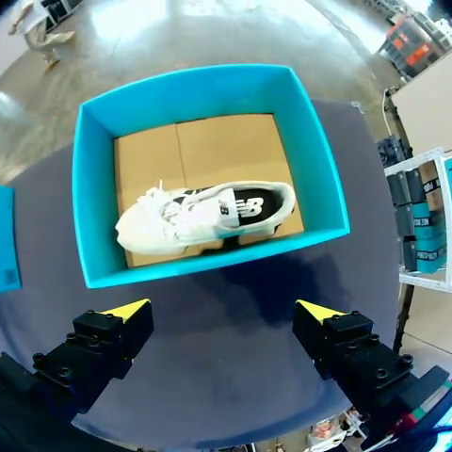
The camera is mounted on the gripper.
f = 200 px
### The white sneaker: how wide? Reply in plain English.
7.9 centimetres

